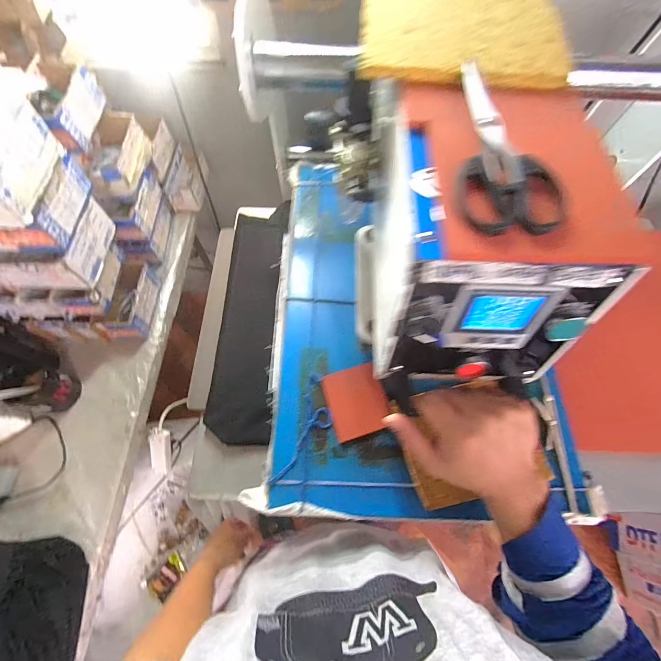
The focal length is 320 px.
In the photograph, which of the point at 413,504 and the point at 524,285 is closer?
the point at 524,285

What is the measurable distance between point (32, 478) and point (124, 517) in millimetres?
321

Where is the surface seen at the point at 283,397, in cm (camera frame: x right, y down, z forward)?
(-6.6, 9.4, 44.9)

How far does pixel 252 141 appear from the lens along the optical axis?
106.5 cm

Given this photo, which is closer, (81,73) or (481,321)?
(481,321)

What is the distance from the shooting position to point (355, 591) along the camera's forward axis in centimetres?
31.2

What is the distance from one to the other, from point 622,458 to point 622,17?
2.770 feet

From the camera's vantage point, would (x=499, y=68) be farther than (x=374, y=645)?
Yes

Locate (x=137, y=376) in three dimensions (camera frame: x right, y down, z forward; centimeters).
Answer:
(-42.3, 10.0, 70.2)

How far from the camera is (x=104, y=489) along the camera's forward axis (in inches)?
23.92

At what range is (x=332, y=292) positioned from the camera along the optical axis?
506 millimetres

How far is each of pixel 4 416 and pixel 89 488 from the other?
205mm

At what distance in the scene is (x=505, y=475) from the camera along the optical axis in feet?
0.921

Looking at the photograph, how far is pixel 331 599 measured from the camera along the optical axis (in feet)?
0.990

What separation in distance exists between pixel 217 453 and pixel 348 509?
0.242 meters

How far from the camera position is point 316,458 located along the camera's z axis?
1.363 ft

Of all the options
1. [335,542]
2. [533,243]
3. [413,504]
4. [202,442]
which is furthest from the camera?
[202,442]

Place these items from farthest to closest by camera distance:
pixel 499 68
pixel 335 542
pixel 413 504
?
pixel 335 542
pixel 413 504
pixel 499 68

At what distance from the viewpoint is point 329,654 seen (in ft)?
0.729

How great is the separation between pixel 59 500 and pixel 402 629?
0.687 metres

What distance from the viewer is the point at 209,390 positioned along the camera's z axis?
55.3 centimetres

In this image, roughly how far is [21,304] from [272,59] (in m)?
0.625

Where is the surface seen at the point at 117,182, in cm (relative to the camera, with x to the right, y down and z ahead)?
(-42.8, -29.7, 64.2)
